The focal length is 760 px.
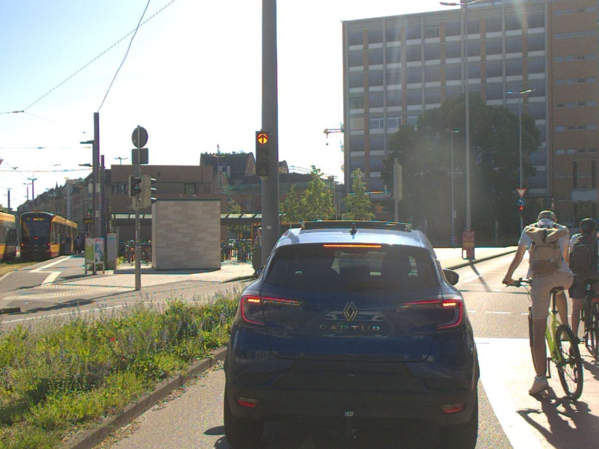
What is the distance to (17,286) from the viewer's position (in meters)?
23.9

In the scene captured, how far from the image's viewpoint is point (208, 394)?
735 centimetres

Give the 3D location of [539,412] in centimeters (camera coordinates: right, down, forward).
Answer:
(215, 161, 678)

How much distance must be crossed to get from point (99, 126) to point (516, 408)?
3304 centimetres

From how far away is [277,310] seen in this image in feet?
16.6

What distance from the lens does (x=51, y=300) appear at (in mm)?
19066

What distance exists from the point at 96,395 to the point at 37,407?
455mm

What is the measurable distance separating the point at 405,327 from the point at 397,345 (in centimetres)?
12

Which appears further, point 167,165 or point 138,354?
point 167,165

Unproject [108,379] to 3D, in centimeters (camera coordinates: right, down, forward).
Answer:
(-176, 136, 705)

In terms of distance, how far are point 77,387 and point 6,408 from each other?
0.55m

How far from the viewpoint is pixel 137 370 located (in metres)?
7.46

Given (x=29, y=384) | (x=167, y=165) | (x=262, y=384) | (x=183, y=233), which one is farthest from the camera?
(x=167, y=165)

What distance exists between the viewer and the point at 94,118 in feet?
121

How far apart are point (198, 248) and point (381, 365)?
27937 mm

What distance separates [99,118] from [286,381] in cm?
3410

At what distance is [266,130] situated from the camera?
14.3 meters

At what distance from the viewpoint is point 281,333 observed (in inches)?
197

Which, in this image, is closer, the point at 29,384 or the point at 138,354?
the point at 29,384

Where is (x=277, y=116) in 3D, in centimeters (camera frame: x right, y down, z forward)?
(-42, -195, 1444)

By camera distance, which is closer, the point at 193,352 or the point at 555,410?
the point at 555,410

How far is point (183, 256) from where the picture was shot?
1272 inches

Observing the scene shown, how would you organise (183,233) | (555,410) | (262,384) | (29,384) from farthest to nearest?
(183,233) → (555,410) → (29,384) → (262,384)
